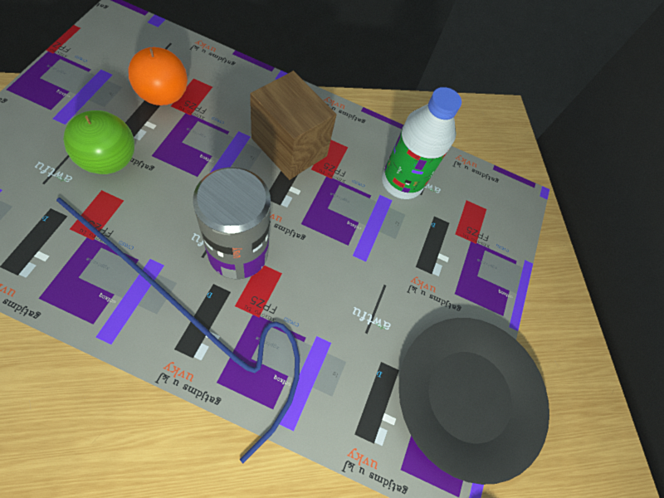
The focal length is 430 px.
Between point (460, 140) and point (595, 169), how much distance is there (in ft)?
0.750

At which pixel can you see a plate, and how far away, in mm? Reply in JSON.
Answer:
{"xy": [474, 401], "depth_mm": 447}

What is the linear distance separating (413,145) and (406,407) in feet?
0.887

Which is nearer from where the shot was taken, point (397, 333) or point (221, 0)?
point (397, 333)

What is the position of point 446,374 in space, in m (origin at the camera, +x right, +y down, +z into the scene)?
(0.122, 0.134, 0.454)

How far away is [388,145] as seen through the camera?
573 mm

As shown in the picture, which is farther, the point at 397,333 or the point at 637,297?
the point at 637,297

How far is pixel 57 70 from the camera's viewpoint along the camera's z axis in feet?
1.778

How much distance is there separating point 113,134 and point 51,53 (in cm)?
21.1

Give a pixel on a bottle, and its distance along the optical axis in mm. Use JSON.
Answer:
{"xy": [422, 144], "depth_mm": 449}

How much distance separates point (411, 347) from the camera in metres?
0.449

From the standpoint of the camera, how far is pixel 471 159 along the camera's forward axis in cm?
58.5

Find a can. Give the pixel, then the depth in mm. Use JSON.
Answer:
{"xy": [234, 221], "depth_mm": 360}

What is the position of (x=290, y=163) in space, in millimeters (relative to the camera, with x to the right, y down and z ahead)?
(-49, -100, 498)

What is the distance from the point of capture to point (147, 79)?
0.494 metres

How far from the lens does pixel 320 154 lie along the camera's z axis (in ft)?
1.752

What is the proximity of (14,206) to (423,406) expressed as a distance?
19.00 inches

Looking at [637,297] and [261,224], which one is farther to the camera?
[637,297]

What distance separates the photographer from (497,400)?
1.480ft

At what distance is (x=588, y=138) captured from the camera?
660mm
